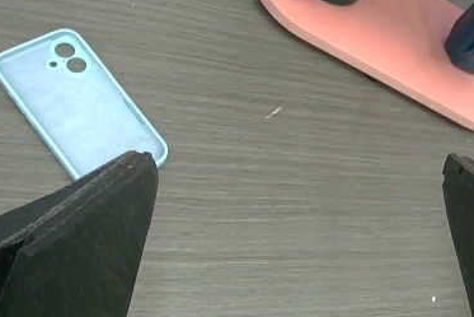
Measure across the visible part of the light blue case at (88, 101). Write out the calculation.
True size: about 7.9 cm
Endpoints: (43, 139), (116, 80)
Apparent size = sqrt((116 - 43)^2 + (139 - 80)^2) = 94 px
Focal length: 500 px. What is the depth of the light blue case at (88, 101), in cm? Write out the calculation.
Distance from the camera = focal length * true size / apparent size = 500 * 7.9 / 94 = 42.0 cm
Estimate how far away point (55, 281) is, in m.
0.090
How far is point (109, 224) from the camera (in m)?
0.115
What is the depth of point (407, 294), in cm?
47.1
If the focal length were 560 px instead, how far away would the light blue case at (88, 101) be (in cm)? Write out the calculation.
Distance from the camera = focal length * true size / apparent size = 560 * 7.9 / 94 = 47.1 cm
